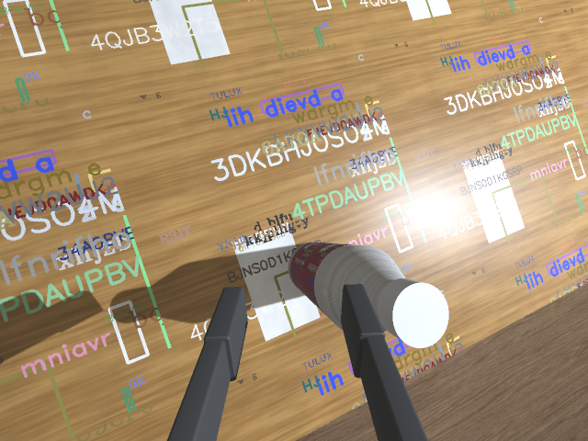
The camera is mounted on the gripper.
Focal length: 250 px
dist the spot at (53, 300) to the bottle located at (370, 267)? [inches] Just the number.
12.0

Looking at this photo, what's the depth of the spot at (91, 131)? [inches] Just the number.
10.3

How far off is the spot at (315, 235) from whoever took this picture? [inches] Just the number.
11.9

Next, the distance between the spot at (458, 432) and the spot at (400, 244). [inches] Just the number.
66.9

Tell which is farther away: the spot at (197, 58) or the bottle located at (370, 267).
spot at (197, 58)

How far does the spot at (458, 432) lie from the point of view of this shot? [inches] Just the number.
53.2

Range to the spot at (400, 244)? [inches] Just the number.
12.8

